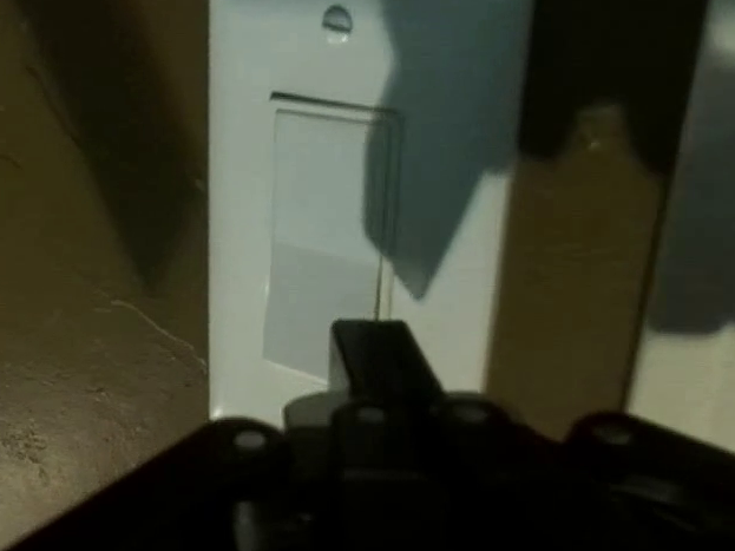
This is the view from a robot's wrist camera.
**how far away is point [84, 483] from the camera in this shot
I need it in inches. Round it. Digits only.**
11

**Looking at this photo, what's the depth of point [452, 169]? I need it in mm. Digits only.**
174

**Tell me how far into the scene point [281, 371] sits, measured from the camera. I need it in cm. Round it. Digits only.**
22

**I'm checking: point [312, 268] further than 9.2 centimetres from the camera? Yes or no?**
yes

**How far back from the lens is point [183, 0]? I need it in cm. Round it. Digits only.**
20

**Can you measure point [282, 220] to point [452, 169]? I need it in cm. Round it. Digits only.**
5

